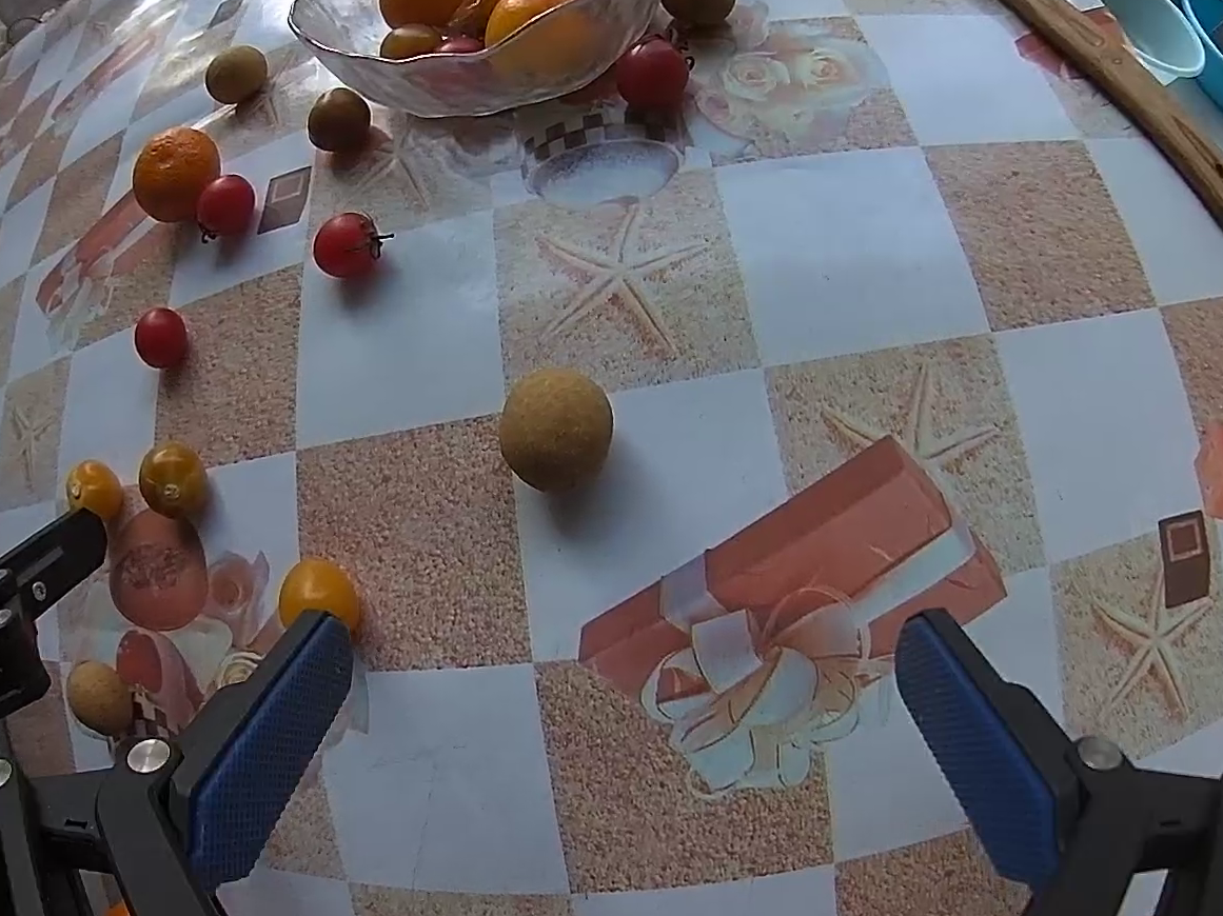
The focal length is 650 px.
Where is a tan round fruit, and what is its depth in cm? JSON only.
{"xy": [558, 418], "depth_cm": 13.9}
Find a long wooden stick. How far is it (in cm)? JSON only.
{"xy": [1102, 57], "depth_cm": 15.7}
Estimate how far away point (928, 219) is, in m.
0.16
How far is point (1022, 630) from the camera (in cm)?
13.4
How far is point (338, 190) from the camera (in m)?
0.19
